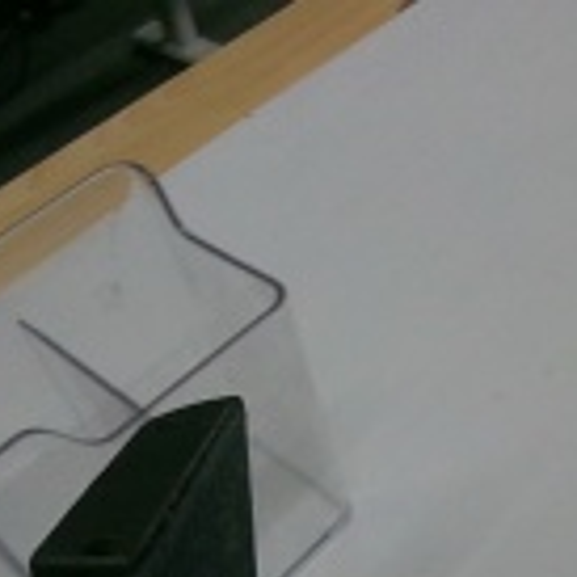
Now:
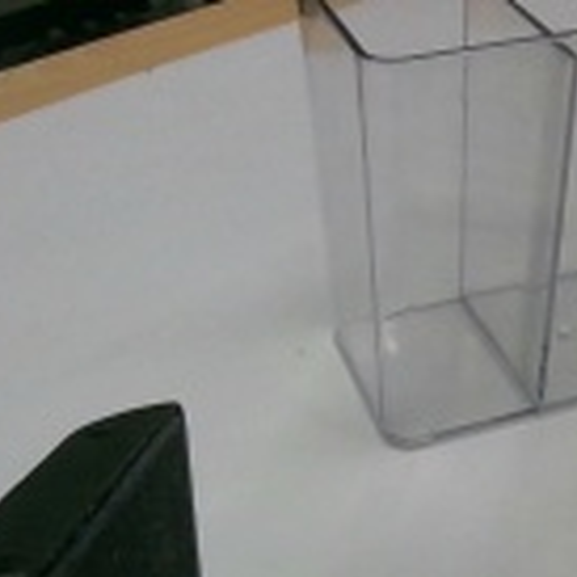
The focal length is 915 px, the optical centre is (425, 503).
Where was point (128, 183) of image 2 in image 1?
[274, 242]
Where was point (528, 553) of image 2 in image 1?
out of view
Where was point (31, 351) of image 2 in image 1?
hidden
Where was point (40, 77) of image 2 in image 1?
[131, 130]
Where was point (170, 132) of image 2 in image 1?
[293, 181]
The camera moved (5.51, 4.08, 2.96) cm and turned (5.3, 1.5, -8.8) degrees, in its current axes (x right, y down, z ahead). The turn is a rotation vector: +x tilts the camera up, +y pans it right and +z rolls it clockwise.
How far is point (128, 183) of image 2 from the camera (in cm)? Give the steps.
Match in image 1: (274, 242)
Lens distortion: small
Without the rotation = (274, 242) rotated by (-5.3, -1.5, 8.8) degrees = (288, 309)
Disparity in x = 288 − 128 = 160 px
Pixels from centre = 288 − 425 = -137 px
Depth = (focal length × move right − pixels from centre × move ahead) / disparity = (915 × 5.51 − (-137) × 2.96) / 160 = (5041.65 − (-405.52)) / 160 = 5447.17 / 160 = 34.0 cm
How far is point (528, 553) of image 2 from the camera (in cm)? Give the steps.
Match in image 1: out of view, so can't triangulate
Depth ≈ 21.8 cm
